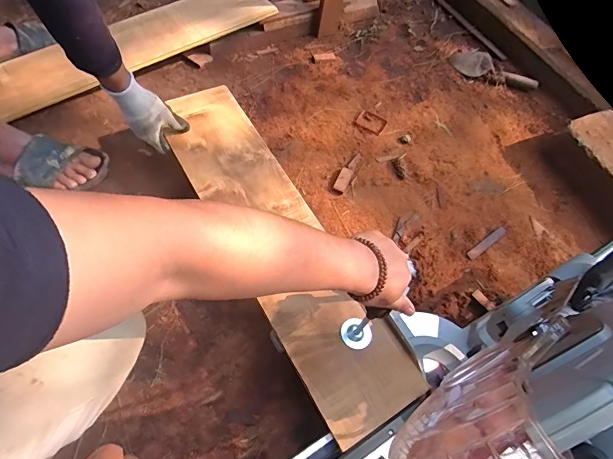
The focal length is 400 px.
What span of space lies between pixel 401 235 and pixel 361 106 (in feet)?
1.372

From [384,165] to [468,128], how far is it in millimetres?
332

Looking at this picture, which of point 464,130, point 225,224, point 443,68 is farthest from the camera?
point 443,68

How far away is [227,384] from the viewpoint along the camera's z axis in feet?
2.239

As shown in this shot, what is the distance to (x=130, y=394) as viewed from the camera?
649mm

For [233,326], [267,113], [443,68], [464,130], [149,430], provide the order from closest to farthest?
[149,430], [233,326], [267,113], [464,130], [443,68]

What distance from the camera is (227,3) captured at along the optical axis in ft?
3.664

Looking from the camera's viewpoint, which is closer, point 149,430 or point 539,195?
point 149,430

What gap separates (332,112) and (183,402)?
76.4cm

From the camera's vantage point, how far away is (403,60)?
1.258 m

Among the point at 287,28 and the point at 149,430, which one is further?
the point at 287,28

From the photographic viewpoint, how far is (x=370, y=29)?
4.274ft

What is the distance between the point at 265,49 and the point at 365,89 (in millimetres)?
313

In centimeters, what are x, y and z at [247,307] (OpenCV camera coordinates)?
(-10.9, 14.5, 73.9)

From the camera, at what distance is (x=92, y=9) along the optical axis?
21.75 inches

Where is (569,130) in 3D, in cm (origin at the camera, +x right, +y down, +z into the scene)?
(69.9, -26.3, 105.9)

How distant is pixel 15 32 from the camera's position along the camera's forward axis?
93.0 centimetres

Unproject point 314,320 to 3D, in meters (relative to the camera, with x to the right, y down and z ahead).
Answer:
(0.014, 0.152, 0.663)

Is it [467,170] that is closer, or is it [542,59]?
[467,170]

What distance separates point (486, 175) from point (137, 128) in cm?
83.5

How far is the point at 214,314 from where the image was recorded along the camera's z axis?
74.7 centimetres

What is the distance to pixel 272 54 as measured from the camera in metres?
1.156

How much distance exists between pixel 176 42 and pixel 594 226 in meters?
1.143
